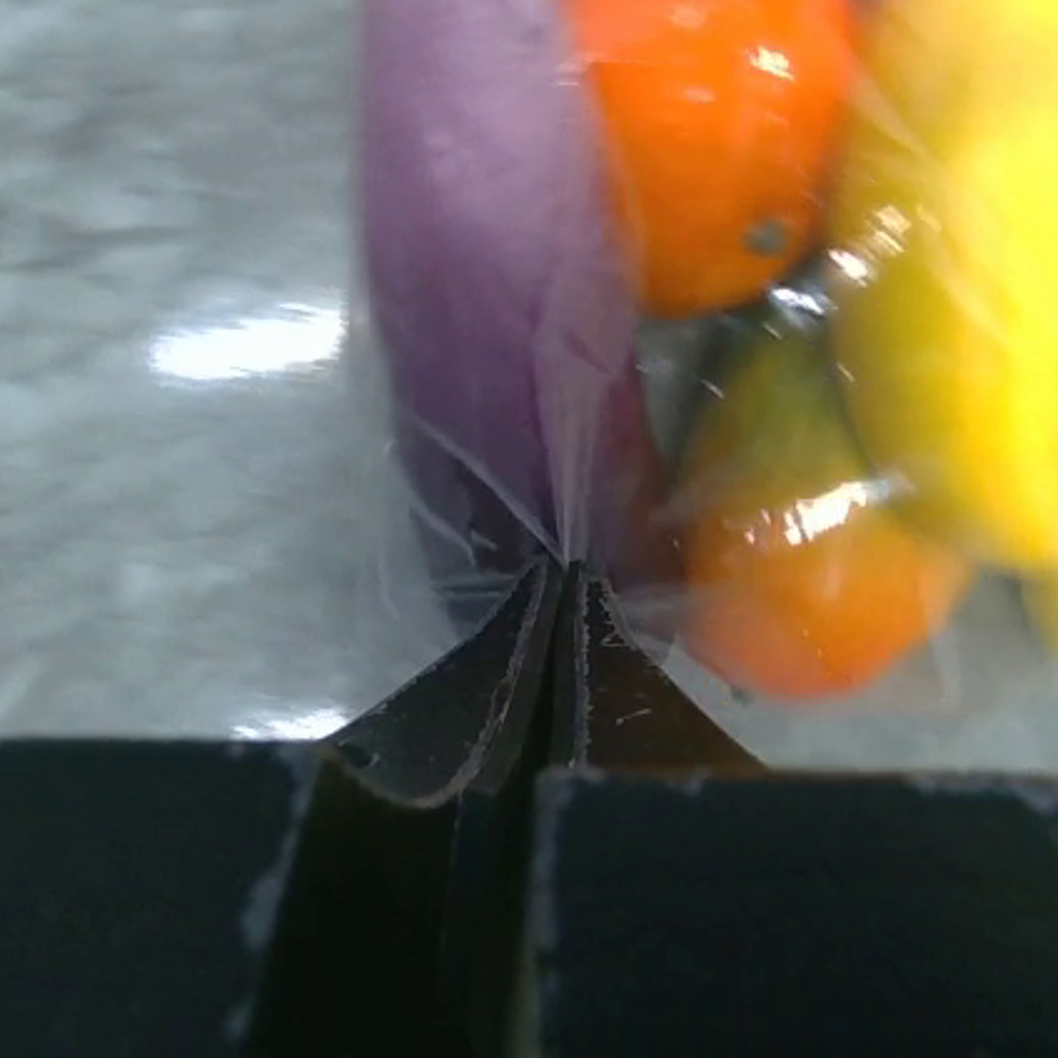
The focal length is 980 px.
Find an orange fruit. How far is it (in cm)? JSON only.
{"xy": [709, 86], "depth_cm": 16.1}
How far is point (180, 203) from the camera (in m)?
0.20
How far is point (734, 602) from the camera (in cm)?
18.6
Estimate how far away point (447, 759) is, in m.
0.08
